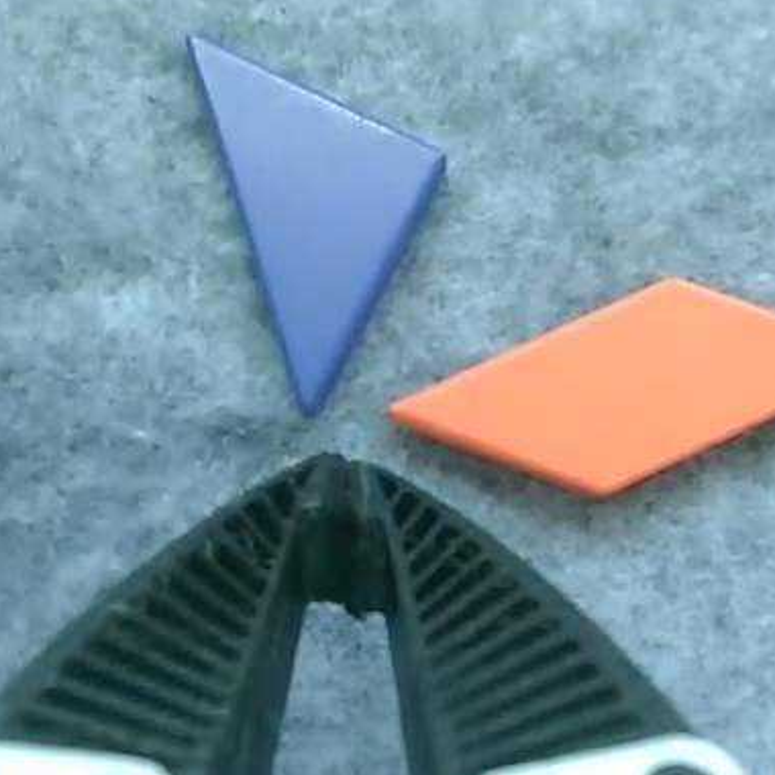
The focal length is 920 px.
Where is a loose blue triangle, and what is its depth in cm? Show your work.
Position in the image: (323, 217)
Edges: (244, 226), (444, 167)
Size in pixels = √((444 - 244)² + (226 - 167)²) = 209 px
Real size ≈ 3.2 cm
Distance = focal length · real size / size in pixels = 920 · 3.2 / 209 = 14.1 cm
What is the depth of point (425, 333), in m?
0.15
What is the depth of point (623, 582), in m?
0.14
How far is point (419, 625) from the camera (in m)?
0.10
